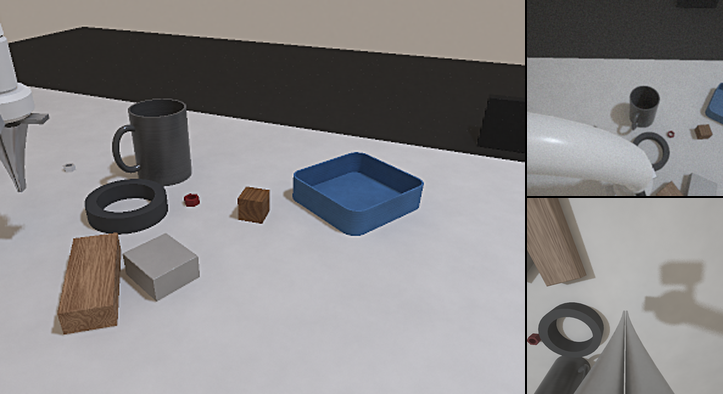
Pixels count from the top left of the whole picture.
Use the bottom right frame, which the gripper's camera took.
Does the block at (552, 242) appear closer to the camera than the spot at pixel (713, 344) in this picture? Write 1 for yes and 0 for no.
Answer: 1
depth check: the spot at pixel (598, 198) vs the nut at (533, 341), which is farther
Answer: The nut at (533, 341).
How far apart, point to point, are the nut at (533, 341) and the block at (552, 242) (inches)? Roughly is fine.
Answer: Around 8 inches.
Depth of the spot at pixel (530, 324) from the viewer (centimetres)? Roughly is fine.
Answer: Around 19 centimetres.
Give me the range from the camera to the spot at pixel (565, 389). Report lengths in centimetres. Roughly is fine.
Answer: Around 17 centimetres.
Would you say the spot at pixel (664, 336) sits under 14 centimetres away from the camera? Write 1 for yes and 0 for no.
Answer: 0
